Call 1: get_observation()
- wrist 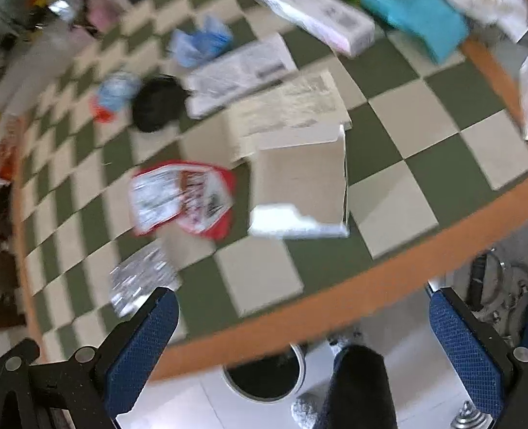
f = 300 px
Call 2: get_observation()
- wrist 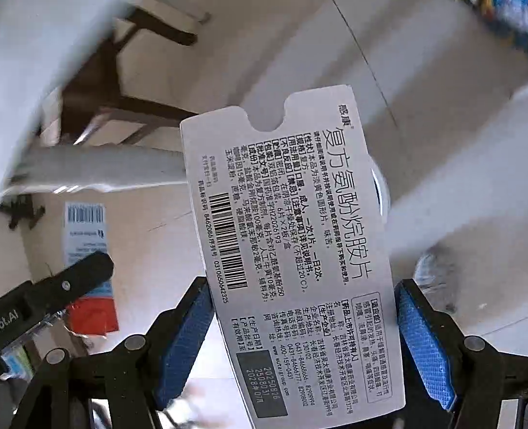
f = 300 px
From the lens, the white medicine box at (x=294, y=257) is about 4 in away.
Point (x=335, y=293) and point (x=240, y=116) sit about 3 in from each other.
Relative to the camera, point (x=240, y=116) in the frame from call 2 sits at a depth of 4 in.
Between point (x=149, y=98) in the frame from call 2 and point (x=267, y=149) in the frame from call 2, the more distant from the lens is point (x=149, y=98) in the frame from call 2.
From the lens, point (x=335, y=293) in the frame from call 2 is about 4 in away.
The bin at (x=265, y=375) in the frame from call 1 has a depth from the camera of 33 in.
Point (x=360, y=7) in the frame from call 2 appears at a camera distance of 24 in.
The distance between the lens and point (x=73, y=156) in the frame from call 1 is 16 in.
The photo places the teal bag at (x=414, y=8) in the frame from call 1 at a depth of 9 in.
